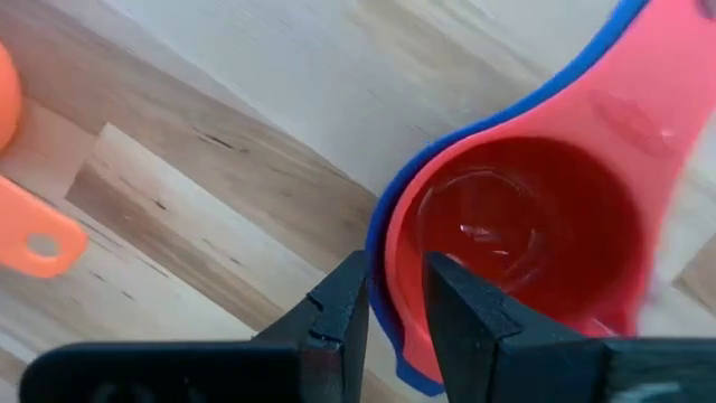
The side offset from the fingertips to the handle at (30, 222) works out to 13.4 centimetres to the left.
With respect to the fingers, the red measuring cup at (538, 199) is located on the right.
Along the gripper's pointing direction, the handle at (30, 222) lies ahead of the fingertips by 2.6 centimetres.
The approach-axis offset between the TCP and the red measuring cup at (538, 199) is 4.1 centimetres.
